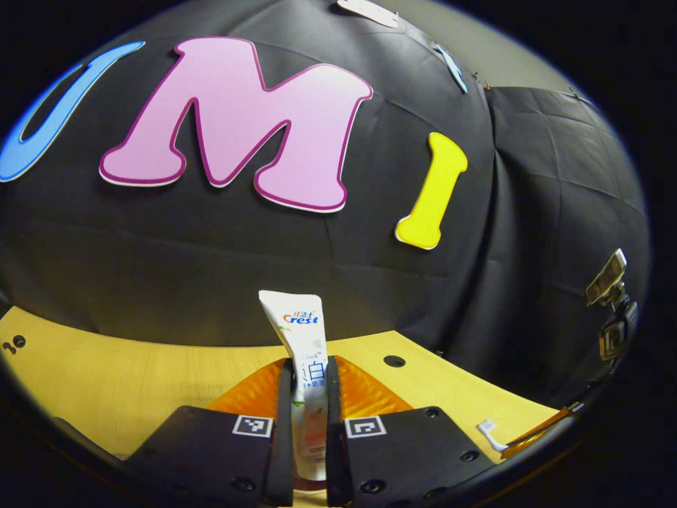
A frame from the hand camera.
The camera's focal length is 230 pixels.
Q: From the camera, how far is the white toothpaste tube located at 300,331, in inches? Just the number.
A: 5
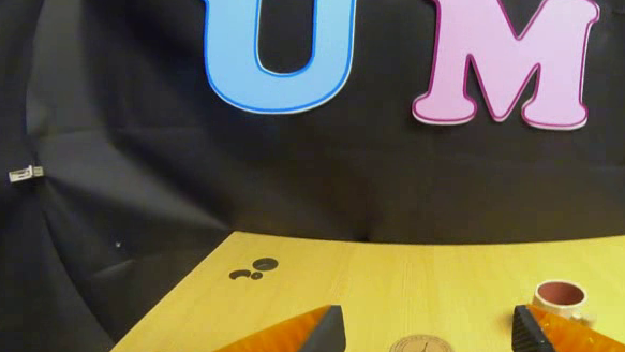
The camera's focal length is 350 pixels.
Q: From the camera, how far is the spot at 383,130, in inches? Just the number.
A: 25
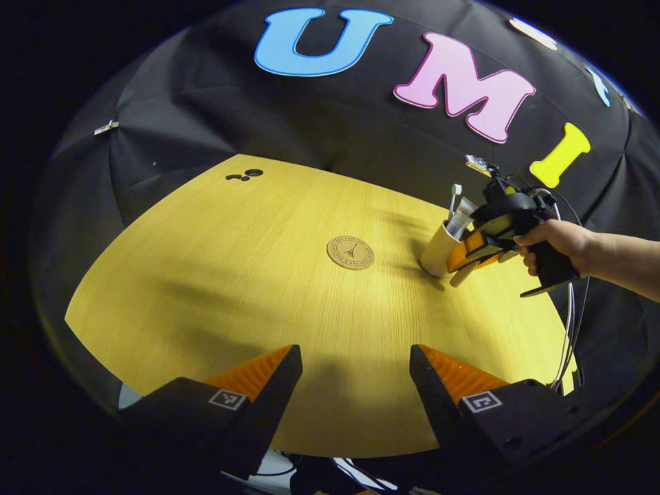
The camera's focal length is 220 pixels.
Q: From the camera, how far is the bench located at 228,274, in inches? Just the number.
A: 12
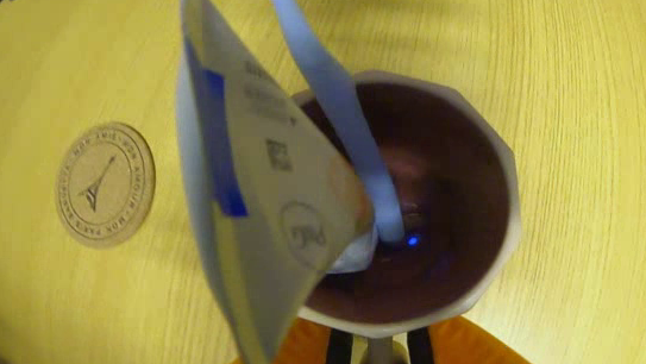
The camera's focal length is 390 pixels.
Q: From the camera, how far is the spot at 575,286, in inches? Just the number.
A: 7
